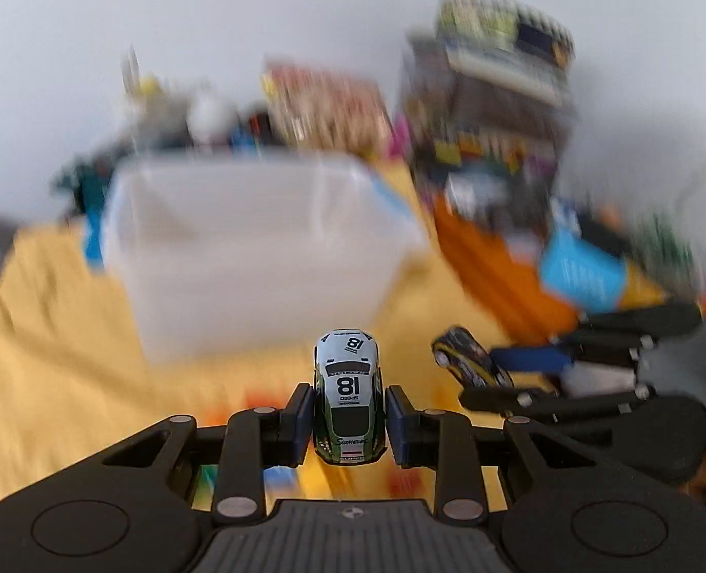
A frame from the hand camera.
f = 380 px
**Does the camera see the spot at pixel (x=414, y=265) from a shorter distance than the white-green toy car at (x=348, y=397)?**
no

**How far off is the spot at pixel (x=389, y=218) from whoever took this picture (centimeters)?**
38.3

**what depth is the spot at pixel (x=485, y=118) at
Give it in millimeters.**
635

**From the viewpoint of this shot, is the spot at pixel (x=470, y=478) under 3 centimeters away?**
no

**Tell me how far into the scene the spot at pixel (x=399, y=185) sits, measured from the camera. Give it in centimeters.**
58.1

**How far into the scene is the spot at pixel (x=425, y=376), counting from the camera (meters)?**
0.380

